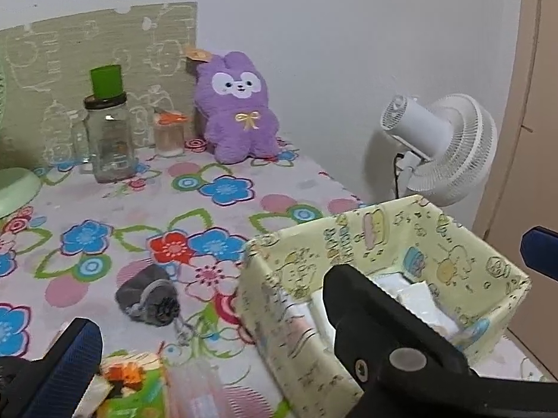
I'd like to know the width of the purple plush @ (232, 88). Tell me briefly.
Around 118 mm across.
